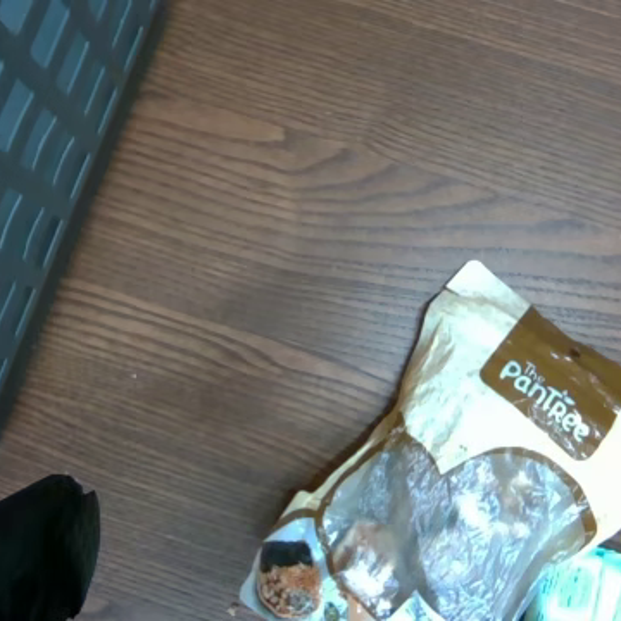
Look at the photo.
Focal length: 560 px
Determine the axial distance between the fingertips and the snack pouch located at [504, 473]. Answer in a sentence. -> Ignoring sideways offset, the snack pouch located at [504, 473] is ahead of the fingertips along the tool axis by 148 millimetres.
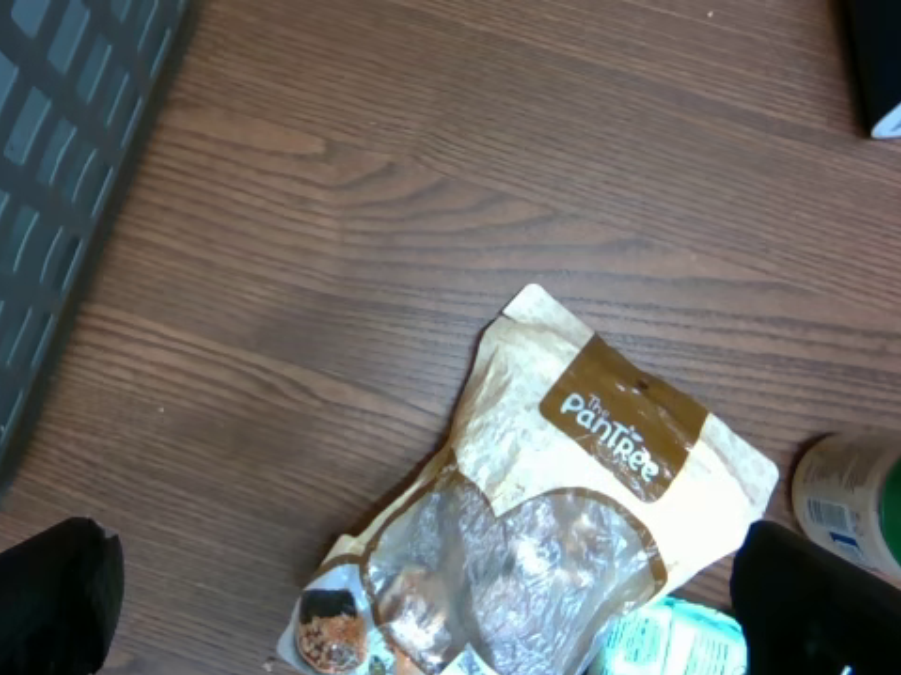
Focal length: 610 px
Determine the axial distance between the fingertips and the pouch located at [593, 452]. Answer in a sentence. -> Ignoring sideways offset, the pouch located at [593, 452] is ahead of the fingertips along the tool axis by 162 millimetres.
